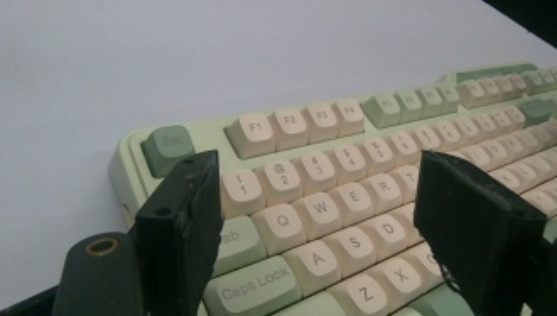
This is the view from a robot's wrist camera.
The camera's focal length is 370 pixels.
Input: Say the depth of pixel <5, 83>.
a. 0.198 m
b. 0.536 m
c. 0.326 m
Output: a.
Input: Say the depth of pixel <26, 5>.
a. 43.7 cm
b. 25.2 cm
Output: b.
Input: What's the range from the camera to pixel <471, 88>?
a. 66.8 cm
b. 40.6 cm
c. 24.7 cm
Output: c.
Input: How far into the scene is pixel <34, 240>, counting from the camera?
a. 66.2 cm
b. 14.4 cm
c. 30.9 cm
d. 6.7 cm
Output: b.
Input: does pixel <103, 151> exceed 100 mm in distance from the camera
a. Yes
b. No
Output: a.
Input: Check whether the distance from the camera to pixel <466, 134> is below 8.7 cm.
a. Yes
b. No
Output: b.
